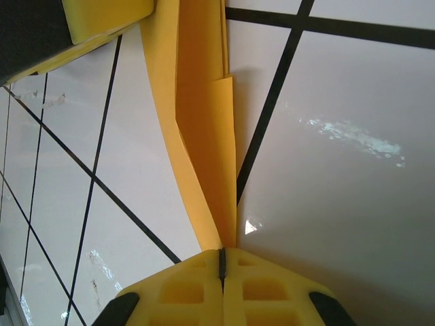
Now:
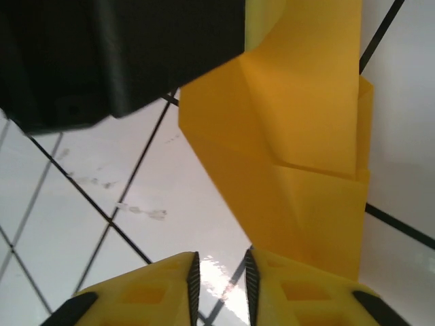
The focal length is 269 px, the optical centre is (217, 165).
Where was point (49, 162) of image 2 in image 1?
[10, 95]
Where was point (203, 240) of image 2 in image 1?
[84, 105]
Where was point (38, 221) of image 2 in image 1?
[11, 147]
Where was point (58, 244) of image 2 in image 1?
[21, 159]
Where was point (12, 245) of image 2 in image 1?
[3, 174]
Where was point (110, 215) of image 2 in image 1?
[40, 117]
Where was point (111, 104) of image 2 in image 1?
moved
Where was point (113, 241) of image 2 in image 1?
[44, 138]
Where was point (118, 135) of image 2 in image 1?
hidden
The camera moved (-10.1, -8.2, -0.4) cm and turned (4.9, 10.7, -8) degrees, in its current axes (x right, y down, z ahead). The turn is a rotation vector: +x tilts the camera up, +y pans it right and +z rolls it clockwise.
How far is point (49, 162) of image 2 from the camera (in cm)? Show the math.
Same point in image 1: (10, 95)
Lens distortion: small
Corrected for the turn = (10, 95) rotated by (-4.9, -10.7, 8) degrees = (-64, 73)
Shift in x = -64 - 49 = -113 px
Pixels from centre = -64 - 217 = -281 px
Depth = (focal length * move right - pixels from centre * move ahead) / shift = (269 * (-10.1) - (-281) * (-0.4)) / (-113) = (-2716.9 - 112.4) / (-113) = -2829.3 / (-113) = 25.0 cm
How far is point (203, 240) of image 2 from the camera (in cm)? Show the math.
Same point in image 1: (84, 105)
Lens distortion: small
Corrected for the turn = (84, 105) rotated by (-4.9, -10.7, 8) degrees = (27, 100)
Shift in x = 27 - 203 = -176 px
Pixels from centre = 27 - 217 = -190 px
Depth = (focal length * move right - pixels from centre * move ahead) / shift = (269 * (-10.1) - (-190) * (-0.4)) / (-176) = (-2716.9 - 76) / (-176) = -2792.9 / (-176) = 15.9 cm
